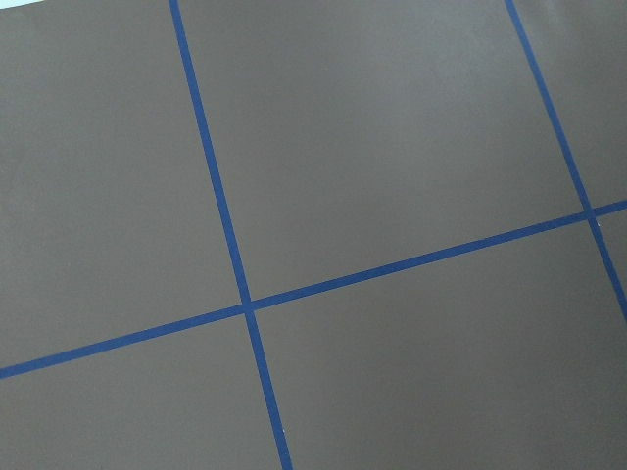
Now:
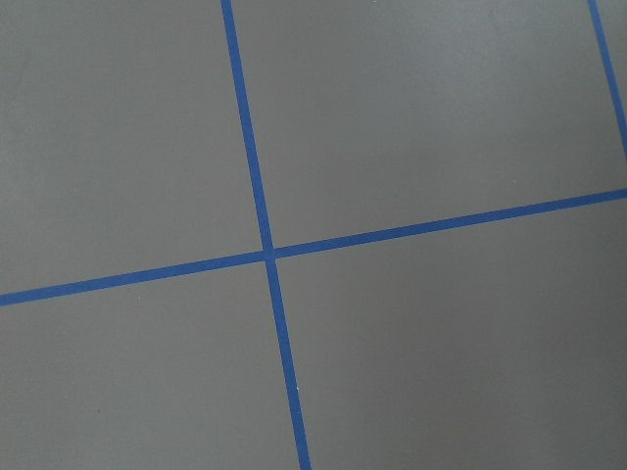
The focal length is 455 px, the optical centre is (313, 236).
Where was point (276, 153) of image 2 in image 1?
[248, 213]
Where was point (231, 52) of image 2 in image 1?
[201, 128]
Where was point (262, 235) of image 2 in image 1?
[240, 290]
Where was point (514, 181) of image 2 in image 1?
[471, 217]
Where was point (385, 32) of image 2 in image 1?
[338, 95]
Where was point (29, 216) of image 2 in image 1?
[30, 293]
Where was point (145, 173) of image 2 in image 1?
[131, 244]
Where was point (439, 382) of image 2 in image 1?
[418, 413]
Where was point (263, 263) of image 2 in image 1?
[242, 316]
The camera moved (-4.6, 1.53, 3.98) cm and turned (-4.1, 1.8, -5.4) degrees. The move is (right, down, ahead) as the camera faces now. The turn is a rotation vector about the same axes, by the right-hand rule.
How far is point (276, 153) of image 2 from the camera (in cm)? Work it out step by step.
Match in image 1: (248, 213)
Lens distortion: small
With the camera's turn undone = (248, 213) rotated by (4.1, -1.8, 5.4) degrees = (237, 173)
Parallax in x = 237 - 276 = -39 px
Pixels from centre = 237 - 313 = -76 px
Depth = (focal length · move right - pixels from centre · move ahead) / parallax = (455 · (-4.6) - (-76) · 3.98) / (-39) = (-2093 - (-302.48)) / (-39) = -1790.52 / (-39) = 45.9 cm
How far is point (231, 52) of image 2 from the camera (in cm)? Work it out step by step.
Match in image 1: (201, 128)
Lens distortion: small
With the camera's turn undone = (201, 128) rotated by (4.1, -1.8, 5.4) degrees = (196, 81)
Parallax in x = 196 - 231 = -35 px
Pixels from centre = 196 - 313 = -117 px
Depth = (focal length · move right - pixels from centre · move ahead) / parallax = (455 · (-4.6) - (-117) · 3.98) / (-35) = (-2093 - (-465.66)) / (-35) = -1627.34 / (-35) = 46.5 cm
